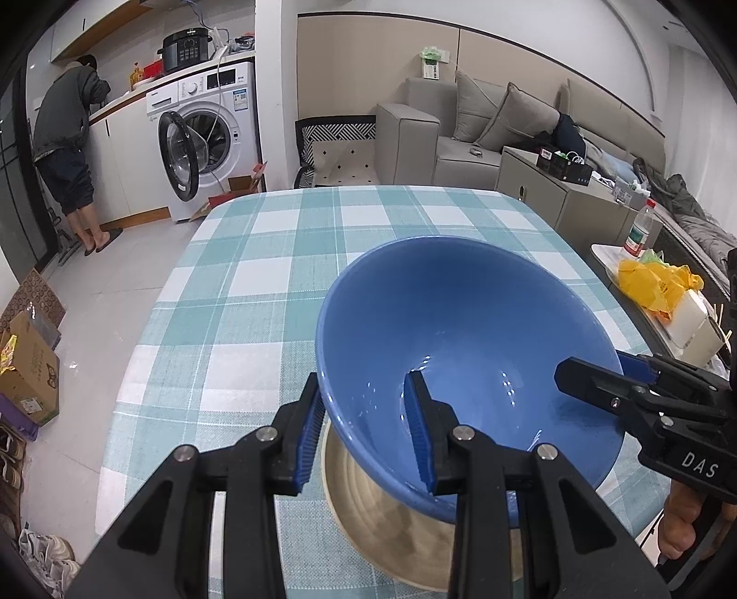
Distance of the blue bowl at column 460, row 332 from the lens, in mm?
192 mm
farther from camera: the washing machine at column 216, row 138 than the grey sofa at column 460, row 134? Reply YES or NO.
NO
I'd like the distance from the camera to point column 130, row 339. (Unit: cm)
79.7 cm
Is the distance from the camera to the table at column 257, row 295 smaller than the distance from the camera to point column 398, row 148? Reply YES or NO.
YES
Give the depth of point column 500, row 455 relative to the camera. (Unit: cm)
6.6 cm
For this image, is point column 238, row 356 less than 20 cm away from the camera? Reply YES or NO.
NO
